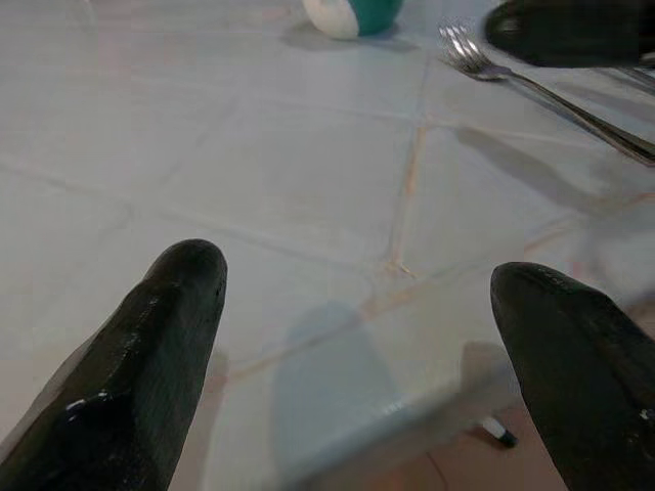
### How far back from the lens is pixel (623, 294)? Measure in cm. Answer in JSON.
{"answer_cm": 13.4}

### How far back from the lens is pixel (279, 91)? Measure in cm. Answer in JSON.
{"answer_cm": 25.3}

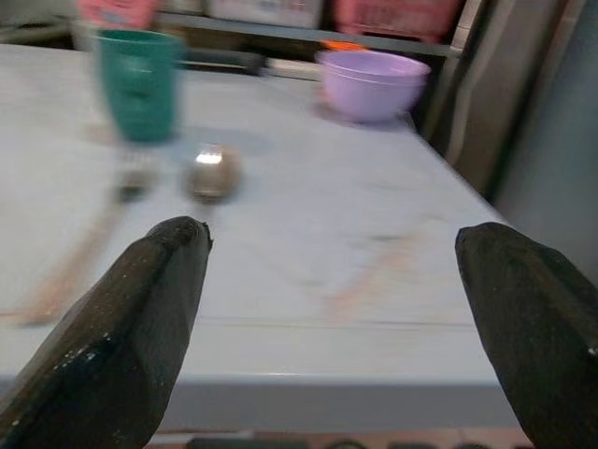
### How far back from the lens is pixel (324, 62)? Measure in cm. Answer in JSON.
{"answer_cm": 50.6}

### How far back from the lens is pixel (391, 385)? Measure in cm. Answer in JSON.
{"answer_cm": 16.7}

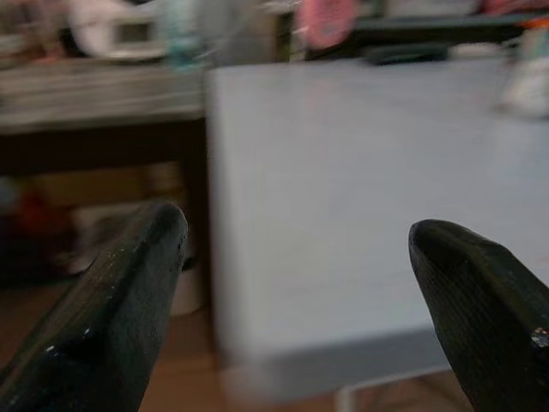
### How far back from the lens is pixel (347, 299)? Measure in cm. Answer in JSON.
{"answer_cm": 18.9}

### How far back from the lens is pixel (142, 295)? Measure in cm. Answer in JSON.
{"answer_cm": 6.9}

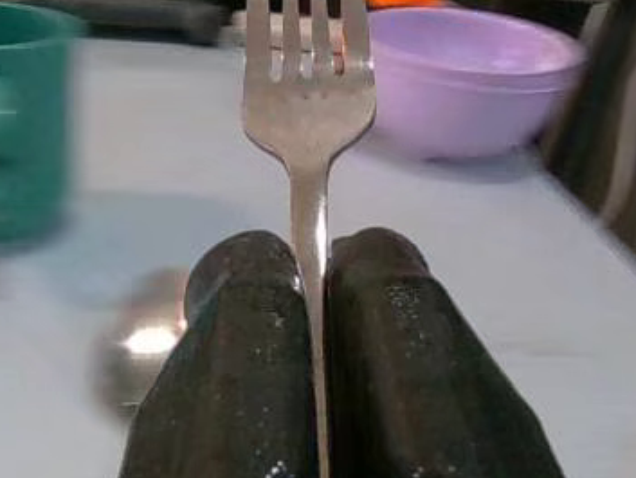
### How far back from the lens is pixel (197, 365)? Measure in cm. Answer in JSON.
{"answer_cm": 6.5}

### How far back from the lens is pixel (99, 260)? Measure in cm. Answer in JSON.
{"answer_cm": 30.2}

